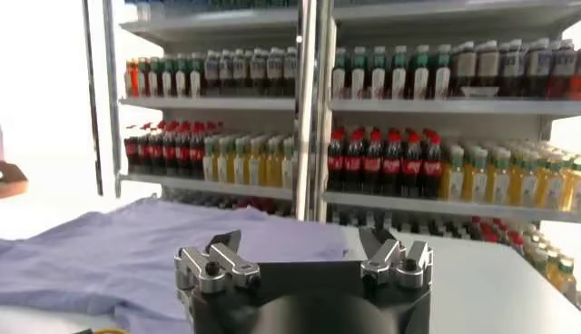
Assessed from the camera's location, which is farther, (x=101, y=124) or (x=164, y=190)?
(x=101, y=124)

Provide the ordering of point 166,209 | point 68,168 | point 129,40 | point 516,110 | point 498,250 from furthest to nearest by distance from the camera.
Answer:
1. point 68,168
2. point 129,40
3. point 516,110
4. point 166,209
5. point 498,250

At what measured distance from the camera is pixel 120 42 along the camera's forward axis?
210.4 cm

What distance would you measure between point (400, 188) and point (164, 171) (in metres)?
1.05

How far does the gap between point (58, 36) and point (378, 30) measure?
91.39 inches

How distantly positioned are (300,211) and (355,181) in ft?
0.82

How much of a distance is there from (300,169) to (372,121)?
54.1 centimetres

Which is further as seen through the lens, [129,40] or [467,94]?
[129,40]

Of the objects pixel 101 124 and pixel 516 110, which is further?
pixel 101 124

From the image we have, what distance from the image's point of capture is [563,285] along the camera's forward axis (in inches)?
39.79

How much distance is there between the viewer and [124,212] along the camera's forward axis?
70.6 centimetres

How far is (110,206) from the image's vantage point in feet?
2.46

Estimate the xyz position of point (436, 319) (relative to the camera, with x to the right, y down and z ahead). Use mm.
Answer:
(176, 184, 368)

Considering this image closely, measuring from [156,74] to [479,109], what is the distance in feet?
4.36

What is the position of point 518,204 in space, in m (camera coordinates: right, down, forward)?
(0.777, 0.117, 1.031)

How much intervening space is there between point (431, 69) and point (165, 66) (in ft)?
3.66

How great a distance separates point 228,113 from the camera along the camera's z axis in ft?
5.26

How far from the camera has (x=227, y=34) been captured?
54.86 inches

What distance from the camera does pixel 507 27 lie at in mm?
1208

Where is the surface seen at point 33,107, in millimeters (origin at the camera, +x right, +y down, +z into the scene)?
(-2091, -506, 2394)

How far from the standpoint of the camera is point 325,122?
45.34 inches

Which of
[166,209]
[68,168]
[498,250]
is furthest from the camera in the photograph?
[68,168]

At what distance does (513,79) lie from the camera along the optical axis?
1.01 meters
